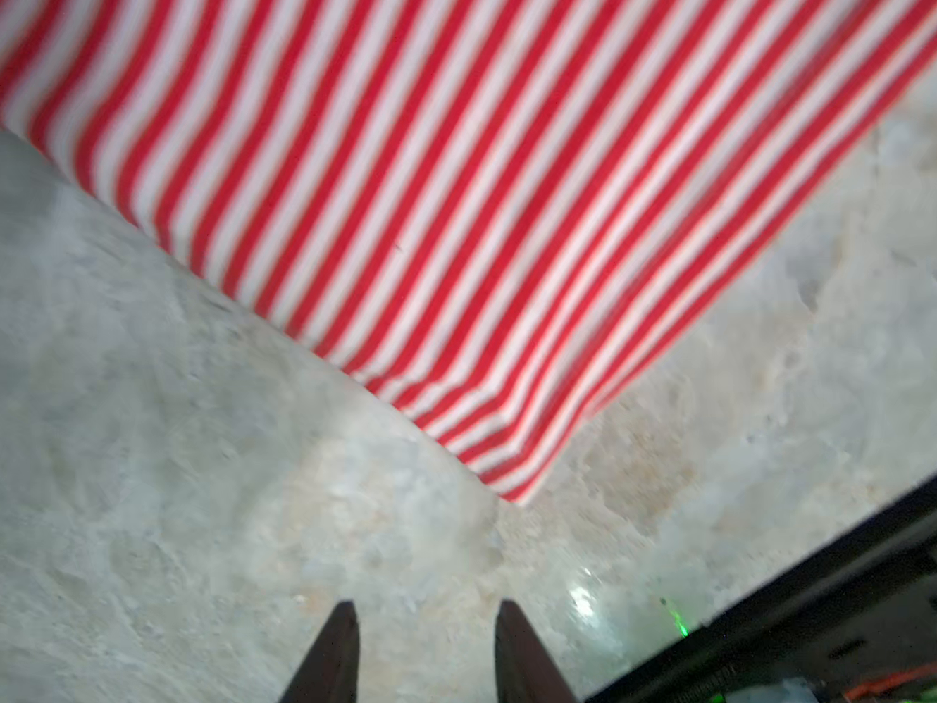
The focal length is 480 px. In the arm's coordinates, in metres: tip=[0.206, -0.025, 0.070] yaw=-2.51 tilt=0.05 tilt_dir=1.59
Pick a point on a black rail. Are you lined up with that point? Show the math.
Black rail: at (857, 539)
Spot straight below the gripper: (427, 413)
Gap right in the picture ≈ 0.161 m
Gap up in the picture ≈ -0.053 m
Picture right, in the arm's axes = (cos(yaw), sin(yaw)) = (cos(-2.51), sin(-2.51)) = (-0.807, -0.590)
Picture up, in the arm's axes = (-sin(yaw), cos(yaw)) = (0.590, -0.807)
Move = gap right * picture right + gap up * picture up = 0.161 * (-0.807, -0.590) + (-0.053) * (0.590, -0.807) = (-0.161, -0.052) m
Goal = tip + move = (0.206, -0.025) + (-0.161, -0.052) = (0.045, -0.077) m
Distance to move = sqrt((-0.161)^2 + (-0.052)^2) = 0.169 m
Lined up (within 0.02 m)? 0.169 >= 0.02, so no
